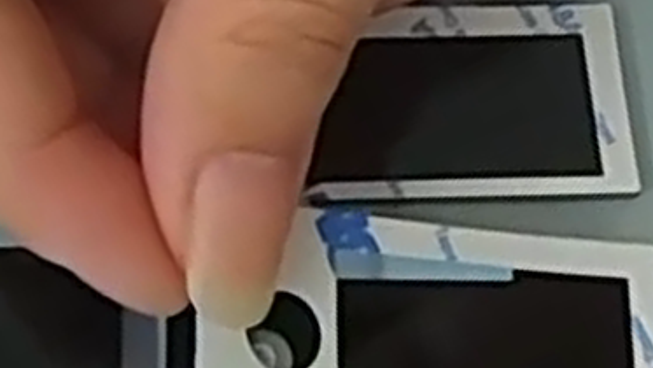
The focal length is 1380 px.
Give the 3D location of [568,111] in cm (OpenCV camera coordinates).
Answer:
(3.1, -0.9, 18.0)

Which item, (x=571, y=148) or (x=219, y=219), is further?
(x=571, y=148)

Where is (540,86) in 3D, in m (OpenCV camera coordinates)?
(0.027, -0.013, 0.182)

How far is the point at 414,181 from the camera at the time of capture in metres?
0.17

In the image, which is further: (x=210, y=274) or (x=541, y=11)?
(x=541, y=11)

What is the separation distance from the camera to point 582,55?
18.3 cm

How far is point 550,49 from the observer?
18.3cm

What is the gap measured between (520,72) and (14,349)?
0.07m

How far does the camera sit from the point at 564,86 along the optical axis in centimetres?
18.2

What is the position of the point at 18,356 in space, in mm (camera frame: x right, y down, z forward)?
(-37, 21, 162)

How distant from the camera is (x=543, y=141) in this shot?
0.584 feet

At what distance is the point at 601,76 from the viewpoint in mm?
183

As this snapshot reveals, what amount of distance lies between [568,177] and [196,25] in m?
0.06

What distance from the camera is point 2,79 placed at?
131 millimetres

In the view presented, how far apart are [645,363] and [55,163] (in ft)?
0.25

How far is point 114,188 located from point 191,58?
0.050 feet

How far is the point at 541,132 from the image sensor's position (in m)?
0.18

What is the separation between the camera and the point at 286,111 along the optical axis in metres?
0.14

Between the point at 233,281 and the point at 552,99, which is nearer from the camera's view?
the point at 233,281
